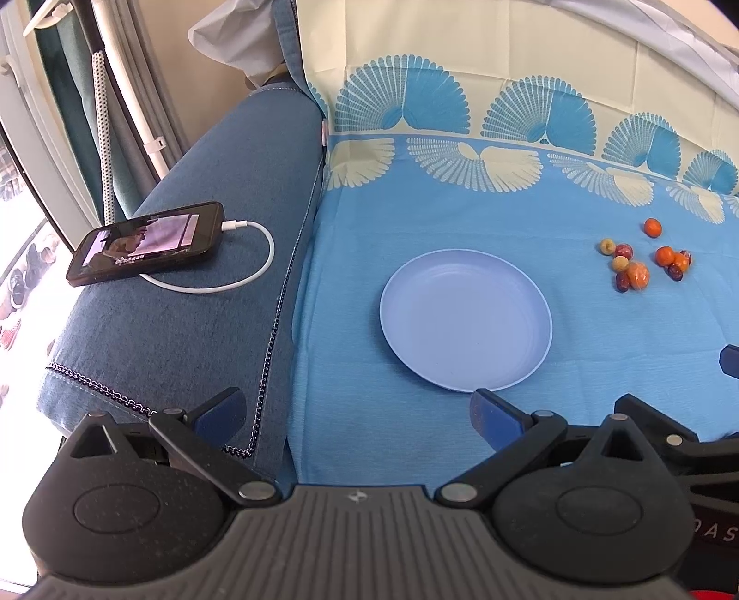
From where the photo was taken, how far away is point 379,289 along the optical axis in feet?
1.394

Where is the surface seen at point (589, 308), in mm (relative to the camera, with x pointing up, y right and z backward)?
(-1, 300, -381)

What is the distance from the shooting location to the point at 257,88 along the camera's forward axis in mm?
604

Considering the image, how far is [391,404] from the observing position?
0.331 m

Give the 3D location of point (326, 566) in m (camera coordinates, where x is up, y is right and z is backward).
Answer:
(-0.039, -0.005, -0.041)

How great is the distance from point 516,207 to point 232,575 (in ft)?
1.933

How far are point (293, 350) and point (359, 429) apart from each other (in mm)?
111

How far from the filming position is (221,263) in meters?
0.277

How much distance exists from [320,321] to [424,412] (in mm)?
158

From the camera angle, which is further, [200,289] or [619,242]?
[619,242]

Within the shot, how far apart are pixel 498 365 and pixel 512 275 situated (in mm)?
125

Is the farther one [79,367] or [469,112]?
[469,112]

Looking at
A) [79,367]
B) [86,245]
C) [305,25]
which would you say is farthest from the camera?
[305,25]

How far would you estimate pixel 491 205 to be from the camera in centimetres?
52.2

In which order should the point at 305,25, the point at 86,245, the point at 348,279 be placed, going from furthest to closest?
the point at 305,25
the point at 348,279
the point at 86,245

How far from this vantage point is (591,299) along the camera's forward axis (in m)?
0.389

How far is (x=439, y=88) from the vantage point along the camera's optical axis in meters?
0.545

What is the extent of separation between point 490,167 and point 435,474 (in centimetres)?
54.7

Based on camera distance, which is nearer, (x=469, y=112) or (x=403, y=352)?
(x=403, y=352)

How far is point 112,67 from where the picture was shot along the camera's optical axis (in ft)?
1.385

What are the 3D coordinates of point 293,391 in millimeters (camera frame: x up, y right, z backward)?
(-83, -67, -330)

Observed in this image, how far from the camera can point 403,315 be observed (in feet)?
1.277

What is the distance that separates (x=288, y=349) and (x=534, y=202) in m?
0.467
